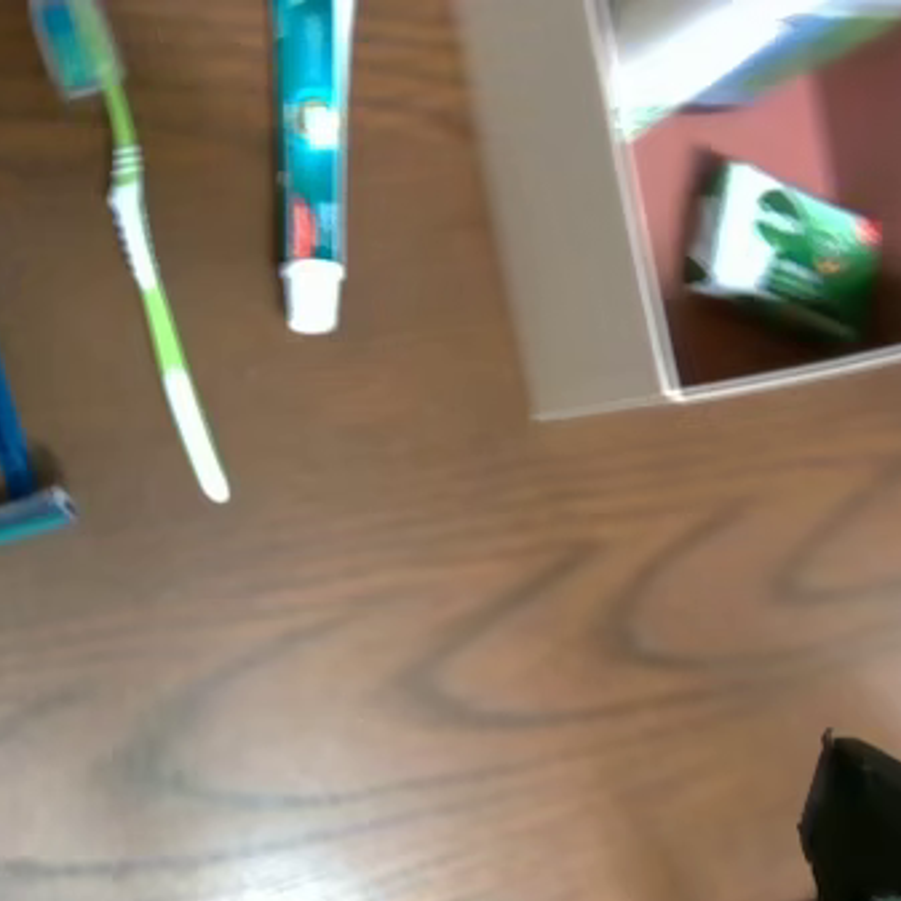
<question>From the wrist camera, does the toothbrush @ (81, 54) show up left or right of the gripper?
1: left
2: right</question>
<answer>1: left</answer>
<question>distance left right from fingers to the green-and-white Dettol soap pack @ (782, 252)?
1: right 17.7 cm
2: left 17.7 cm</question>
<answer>1: right 17.7 cm</answer>
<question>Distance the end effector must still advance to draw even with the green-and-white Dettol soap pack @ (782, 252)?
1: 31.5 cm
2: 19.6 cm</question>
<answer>1: 31.5 cm</answer>
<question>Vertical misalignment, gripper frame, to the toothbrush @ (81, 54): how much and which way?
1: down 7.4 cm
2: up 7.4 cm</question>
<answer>2: up 7.4 cm</answer>
